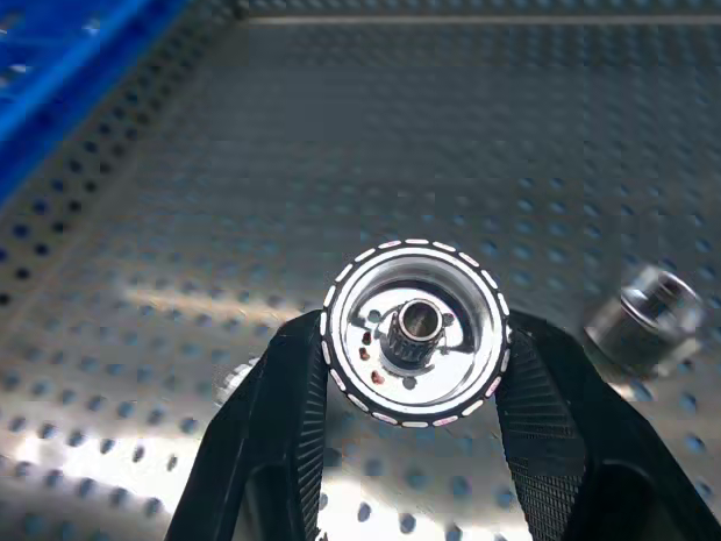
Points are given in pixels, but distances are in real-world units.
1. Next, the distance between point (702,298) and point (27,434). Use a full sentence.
A string stretched from point (702,298) to point (27,434) would measure 12.3 inches.
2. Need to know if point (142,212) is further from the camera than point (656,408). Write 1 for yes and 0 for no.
1
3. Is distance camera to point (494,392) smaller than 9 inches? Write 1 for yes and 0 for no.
1
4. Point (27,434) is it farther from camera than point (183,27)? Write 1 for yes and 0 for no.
0
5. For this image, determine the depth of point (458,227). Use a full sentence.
Along the camera's viewing axis, point (458,227) is 9.7 inches out.
